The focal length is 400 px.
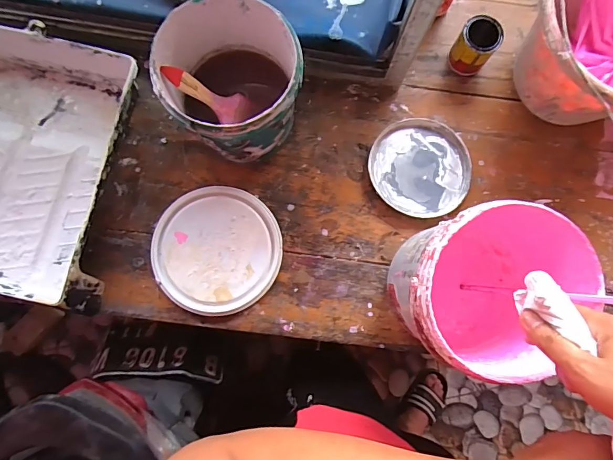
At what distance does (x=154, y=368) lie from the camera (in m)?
0.642

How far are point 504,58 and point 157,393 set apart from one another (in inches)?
29.94

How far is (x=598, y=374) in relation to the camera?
26.8 cm

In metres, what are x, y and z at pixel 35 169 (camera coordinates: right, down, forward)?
(-0.374, -0.084, 0.556)

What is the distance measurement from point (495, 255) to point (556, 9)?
1.043 feet

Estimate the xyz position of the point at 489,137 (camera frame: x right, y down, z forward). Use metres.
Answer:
(0.286, -0.144, 0.609)

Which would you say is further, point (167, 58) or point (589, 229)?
point (589, 229)

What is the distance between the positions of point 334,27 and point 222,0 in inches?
6.15

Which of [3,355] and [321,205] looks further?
[3,355]

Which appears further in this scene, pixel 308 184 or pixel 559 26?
pixel 308 184

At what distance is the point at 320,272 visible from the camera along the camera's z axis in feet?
1.877

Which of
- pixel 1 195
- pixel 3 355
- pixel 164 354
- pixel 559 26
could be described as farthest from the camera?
pixel 3 355

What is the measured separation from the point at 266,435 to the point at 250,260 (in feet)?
0.902

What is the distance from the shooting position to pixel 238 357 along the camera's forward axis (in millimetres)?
1098

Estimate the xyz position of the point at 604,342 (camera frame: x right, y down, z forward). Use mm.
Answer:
(221, 83, 287)

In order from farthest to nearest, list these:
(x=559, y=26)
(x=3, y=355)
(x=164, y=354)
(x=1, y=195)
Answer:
(x=3, y=355)
(x=164, y=354)
(x=1, y=195)
(x=559, y=26)

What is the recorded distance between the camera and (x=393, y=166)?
59.0cm

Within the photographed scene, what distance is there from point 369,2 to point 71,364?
4.419ft

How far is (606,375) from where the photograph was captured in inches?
10.41

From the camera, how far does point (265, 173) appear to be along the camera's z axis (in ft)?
1.933

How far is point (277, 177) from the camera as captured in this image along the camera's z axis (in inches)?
23.22

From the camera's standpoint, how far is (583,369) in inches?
10.85

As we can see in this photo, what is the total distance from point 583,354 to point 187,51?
0.515 meters
